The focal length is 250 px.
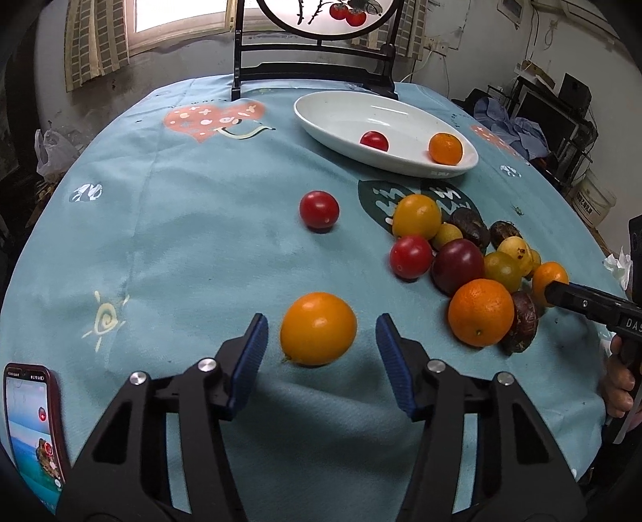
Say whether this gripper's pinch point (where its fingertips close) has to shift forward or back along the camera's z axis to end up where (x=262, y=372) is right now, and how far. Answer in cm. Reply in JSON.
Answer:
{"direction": "back", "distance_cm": 2.1}

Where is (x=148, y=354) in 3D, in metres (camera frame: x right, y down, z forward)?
(-0.090, 0.052, 0.098)

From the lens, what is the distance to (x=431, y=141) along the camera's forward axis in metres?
0.265

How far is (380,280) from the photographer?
6.36 inches

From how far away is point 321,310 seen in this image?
0.112m

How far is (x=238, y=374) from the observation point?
73 millimetres

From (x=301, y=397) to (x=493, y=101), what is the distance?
4.791 feet

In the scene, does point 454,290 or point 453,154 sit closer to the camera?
point 454,290

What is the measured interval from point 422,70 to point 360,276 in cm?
137.9

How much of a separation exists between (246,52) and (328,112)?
2.794 feet

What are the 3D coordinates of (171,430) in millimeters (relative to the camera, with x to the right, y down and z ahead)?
(-75, 89, 83)

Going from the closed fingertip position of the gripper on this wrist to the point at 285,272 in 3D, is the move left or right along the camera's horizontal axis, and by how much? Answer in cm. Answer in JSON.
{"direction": "left", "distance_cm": 2.3}

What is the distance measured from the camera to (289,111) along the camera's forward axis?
12.85 inches

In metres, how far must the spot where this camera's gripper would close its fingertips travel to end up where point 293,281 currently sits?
0.033

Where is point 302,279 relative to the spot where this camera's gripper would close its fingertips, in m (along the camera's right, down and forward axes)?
(-0.011, -0.019, 0.024)

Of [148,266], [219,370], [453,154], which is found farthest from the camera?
[453,154]

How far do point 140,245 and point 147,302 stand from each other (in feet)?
0.172

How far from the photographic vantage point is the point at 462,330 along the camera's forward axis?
125 mm

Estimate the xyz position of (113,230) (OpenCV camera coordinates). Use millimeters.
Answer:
(-175, -20, 152)

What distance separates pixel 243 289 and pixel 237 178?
11.4 centimetres

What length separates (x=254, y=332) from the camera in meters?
0.100

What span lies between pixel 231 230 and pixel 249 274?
0.134ft

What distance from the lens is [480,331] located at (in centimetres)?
11.7

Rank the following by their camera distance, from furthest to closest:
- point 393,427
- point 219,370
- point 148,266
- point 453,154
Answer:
point 453,154
point 148,266
point 393,427
point 219,370

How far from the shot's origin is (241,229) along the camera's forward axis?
0.173m

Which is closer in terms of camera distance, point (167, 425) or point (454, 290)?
point (167, 425)

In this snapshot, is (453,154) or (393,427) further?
(453,154)
